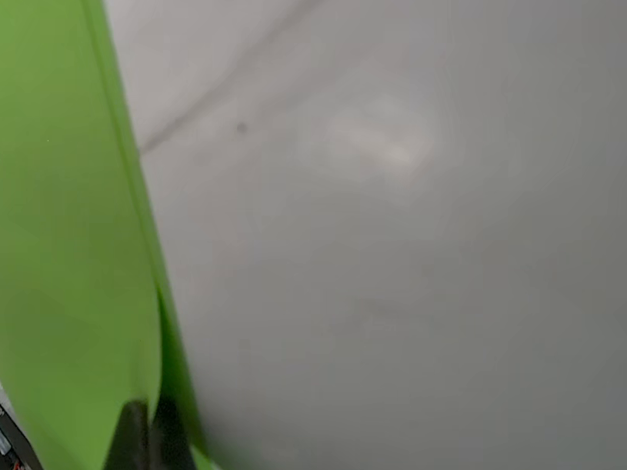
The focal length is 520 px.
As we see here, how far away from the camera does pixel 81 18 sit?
0.044m

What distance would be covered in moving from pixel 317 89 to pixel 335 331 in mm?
24

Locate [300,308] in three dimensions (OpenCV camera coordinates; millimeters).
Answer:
(-2, 6, 55)

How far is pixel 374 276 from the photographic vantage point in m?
0.046

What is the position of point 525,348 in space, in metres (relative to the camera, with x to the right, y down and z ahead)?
(0.013, 0.006, 0.042)

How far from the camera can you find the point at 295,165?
4.3 centimetres

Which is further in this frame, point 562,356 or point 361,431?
point 361,431

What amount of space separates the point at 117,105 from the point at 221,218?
1.6 centimetres

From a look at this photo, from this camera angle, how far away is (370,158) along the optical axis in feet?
0.126

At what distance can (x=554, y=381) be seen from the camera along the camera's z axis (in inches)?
1.67

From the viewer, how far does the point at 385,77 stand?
34 millimetres

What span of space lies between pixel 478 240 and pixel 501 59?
12 millimetres

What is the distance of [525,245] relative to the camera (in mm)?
37

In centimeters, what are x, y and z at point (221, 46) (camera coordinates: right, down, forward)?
(-0.7, -1.4, 3.9)

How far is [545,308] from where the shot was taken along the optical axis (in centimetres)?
3.9

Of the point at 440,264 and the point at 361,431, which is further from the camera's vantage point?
the point at 361,431

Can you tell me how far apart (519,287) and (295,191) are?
1.6cm

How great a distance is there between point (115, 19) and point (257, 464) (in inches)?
2.58

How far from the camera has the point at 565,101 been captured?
0.030 m
